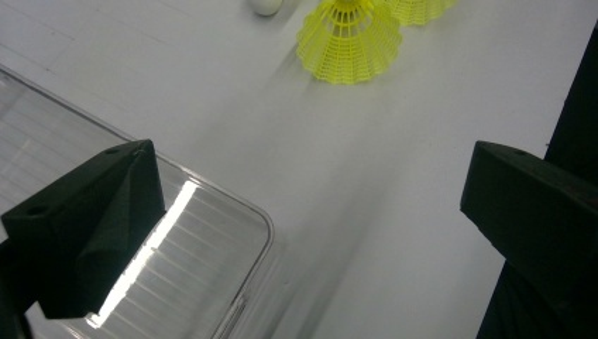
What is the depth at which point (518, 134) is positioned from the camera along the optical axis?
20.7 cm

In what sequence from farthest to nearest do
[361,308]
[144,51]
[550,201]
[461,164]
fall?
[144,51], [461,164], [361,308], [550,201]

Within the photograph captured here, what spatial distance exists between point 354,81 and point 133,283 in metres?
0.20

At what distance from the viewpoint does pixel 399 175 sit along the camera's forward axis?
20.2cm

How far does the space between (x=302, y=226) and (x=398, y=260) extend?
0.206 feet

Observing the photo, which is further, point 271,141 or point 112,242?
point 271,141

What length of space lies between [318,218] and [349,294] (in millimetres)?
49

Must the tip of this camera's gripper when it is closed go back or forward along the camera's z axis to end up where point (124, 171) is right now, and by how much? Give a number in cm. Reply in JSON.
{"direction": "back", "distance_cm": 3.5}

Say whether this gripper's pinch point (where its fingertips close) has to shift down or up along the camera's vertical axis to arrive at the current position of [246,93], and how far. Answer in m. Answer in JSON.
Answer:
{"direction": "up", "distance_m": 0.050}

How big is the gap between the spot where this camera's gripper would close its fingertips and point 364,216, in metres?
0.10

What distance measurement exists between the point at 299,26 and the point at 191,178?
139mm

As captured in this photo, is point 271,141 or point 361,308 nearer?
point 361,308

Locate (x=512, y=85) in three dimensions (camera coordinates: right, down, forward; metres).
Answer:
(0.152, -0.060, 0.216)

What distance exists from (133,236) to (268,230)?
12.3cm

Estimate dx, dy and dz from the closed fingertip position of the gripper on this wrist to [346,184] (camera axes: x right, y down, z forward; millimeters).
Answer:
(26, 14, 94)

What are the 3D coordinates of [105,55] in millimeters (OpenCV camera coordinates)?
(-147, -86, 230)

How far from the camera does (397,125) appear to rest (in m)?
0.21

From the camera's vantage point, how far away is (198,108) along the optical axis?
217 mm

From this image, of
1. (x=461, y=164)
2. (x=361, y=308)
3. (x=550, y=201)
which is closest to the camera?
(x=550, y=201)

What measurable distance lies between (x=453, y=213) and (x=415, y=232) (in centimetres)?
2.8

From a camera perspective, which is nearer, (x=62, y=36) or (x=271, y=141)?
(x=271, y=141)

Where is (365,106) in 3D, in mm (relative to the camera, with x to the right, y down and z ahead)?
(47, -44, 215)

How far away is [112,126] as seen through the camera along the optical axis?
215 mm

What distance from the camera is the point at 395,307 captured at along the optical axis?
0.598 feet

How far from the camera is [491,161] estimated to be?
0.08 m

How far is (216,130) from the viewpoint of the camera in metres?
0.21

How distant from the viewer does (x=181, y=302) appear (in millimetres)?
185
